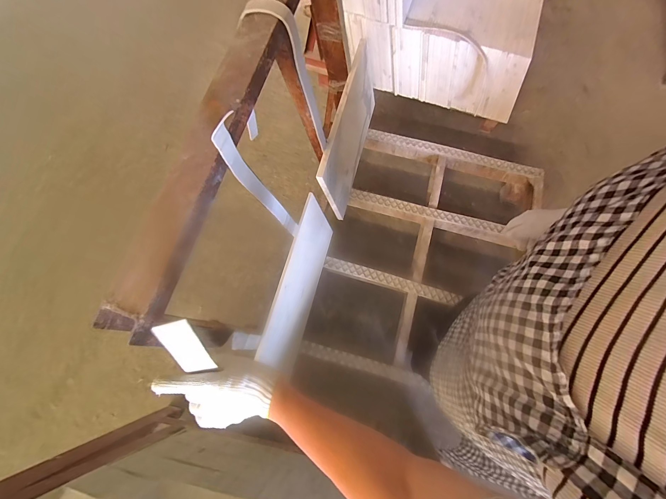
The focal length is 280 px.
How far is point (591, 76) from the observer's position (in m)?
1.492

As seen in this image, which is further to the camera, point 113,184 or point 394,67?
point 113,184

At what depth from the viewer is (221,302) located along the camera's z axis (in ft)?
4.111

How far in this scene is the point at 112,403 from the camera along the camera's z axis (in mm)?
1062

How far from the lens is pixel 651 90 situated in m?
1.420

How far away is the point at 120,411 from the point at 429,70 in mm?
1793

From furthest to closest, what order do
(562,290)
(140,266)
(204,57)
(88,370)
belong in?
(204,57), (88,370), (140,266), (562,290)

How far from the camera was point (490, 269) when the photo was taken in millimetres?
1142

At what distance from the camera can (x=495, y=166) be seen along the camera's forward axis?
119.3 cm

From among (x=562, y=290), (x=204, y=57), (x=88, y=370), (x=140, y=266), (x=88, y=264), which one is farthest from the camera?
(x=204, y=57)

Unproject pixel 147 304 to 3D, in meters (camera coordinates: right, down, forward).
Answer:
(-0.257, 0.076, 0.391)

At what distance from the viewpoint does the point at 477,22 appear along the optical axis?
1037mm

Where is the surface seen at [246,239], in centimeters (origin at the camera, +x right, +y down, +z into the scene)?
(-40.0, -4.8, 130.5)

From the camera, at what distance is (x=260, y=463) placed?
2.694ft

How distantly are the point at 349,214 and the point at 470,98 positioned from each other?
2.314 feet

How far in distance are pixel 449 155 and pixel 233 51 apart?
96.8cm

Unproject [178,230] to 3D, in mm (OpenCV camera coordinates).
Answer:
(-234, -29, 429)

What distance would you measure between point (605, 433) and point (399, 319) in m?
0.980

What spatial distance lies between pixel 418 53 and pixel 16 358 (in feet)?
6.620

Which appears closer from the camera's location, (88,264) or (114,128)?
(88,264)

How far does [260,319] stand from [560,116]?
5.819 ft

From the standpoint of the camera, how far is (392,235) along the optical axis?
1259 mm
